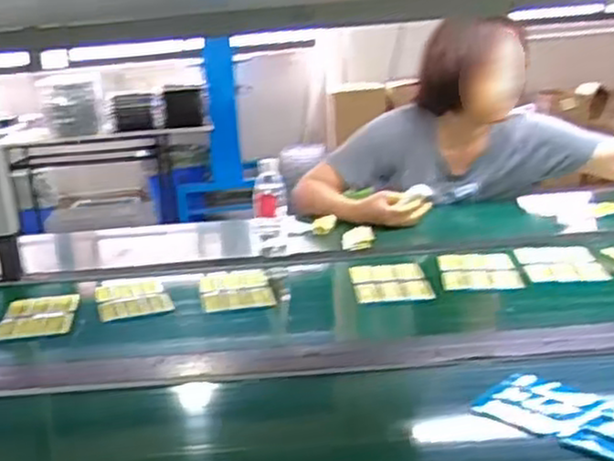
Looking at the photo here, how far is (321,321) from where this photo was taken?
63.11 inches

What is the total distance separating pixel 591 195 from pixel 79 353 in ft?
4.306

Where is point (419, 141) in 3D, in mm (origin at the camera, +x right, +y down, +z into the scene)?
(265, -209, 1870)

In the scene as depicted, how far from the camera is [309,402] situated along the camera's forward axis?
1080 millimetres

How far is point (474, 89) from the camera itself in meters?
1.800

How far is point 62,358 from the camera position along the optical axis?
3.478ft

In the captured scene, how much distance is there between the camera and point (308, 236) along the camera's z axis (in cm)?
162.2

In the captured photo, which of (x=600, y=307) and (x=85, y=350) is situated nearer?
(x=85, y=350)

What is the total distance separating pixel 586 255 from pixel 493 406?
0.605 metres

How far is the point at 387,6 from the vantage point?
2077mm

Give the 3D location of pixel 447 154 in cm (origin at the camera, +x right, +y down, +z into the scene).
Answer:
(33.3, -17.7, 187.9)

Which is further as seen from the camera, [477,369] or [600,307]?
[600,307]

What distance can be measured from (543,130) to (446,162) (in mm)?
224

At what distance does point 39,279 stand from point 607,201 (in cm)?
132.1

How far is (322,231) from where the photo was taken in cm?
162.1

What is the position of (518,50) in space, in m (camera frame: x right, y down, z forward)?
(0.455, -0.388, 1.744)

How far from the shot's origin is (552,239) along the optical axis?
1560 millimetres

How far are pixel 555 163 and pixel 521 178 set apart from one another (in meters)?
0.079

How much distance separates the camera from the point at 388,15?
2.056m

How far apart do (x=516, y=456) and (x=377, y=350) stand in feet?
1.035
